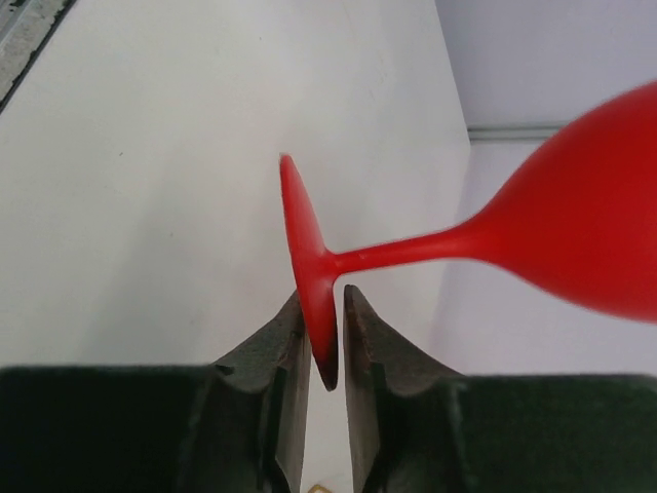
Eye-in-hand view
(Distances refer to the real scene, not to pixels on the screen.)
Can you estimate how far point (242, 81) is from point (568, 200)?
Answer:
Around 0.236 m.
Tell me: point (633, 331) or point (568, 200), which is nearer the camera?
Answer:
I'd say point (568, 200).
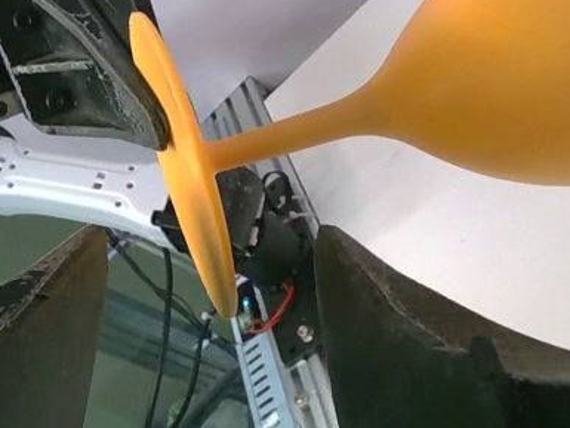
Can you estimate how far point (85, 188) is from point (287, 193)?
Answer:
Around 0.210 m.
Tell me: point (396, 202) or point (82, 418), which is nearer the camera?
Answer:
I'd say point (82, 418).
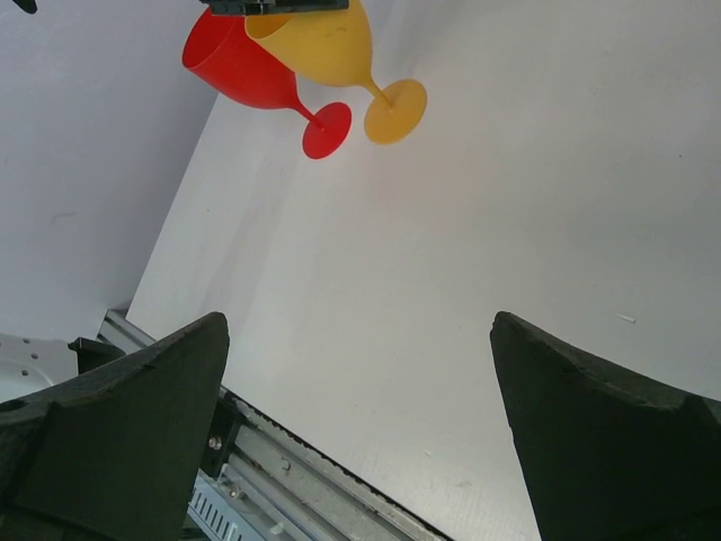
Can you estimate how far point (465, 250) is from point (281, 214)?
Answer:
Around 0.249 m.
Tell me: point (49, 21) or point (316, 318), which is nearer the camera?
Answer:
I'd say point (316, 318).
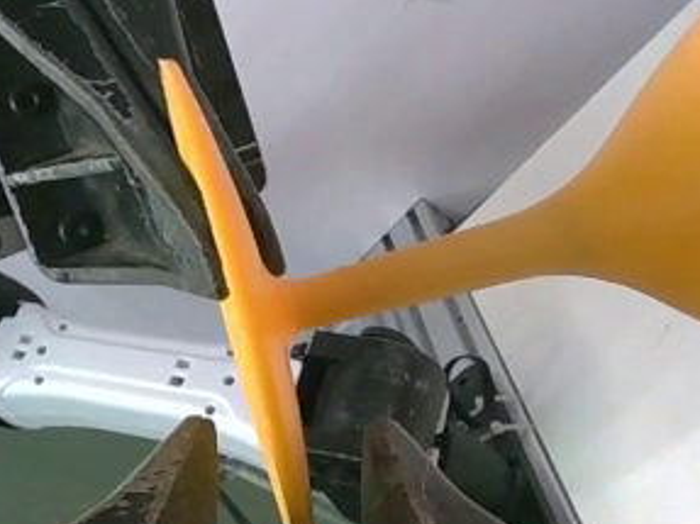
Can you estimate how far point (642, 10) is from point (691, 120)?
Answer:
Around 0.649 m.
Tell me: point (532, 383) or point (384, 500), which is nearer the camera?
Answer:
I'd say point (384, 500).
